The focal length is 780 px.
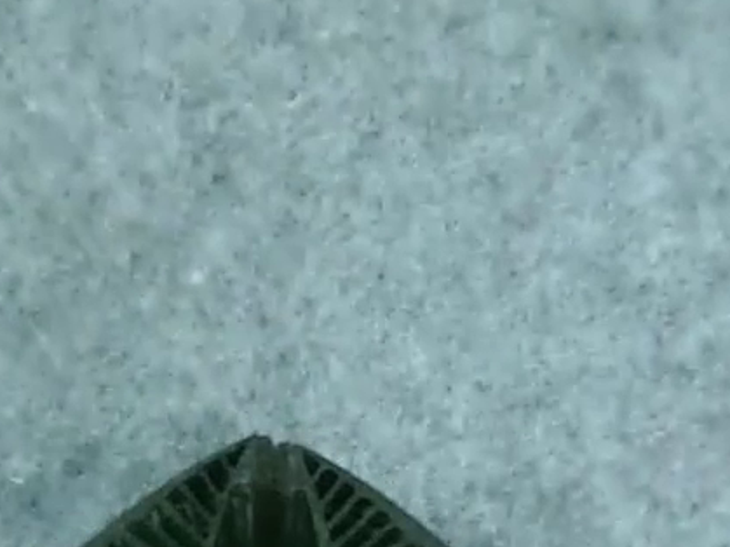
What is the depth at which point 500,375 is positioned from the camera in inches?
5.31

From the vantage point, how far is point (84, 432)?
5.32 inches

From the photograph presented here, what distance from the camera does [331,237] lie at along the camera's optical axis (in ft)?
0.459

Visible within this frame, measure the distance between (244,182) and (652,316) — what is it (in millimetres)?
75

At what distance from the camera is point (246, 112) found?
5.69 inches

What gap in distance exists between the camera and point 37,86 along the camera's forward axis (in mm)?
148

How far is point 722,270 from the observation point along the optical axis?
137 mm

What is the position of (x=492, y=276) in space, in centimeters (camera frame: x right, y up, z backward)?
(2.2, -0.1, -13.8)

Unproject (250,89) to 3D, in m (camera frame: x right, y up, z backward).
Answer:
(-0.021, 0.034, -0.145)

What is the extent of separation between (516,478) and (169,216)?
0.076m

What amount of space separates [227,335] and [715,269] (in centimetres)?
8.4

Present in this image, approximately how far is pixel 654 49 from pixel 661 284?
42 mm

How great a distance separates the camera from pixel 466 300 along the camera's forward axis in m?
0.137

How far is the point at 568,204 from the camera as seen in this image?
139 millimetres

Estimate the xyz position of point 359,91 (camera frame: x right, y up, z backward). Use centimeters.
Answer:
(-0.1, 3.3, -14.4)

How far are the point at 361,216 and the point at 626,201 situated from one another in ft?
0.149

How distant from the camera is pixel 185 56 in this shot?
14.7 centimetres

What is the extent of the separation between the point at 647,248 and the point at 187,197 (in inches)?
3.19
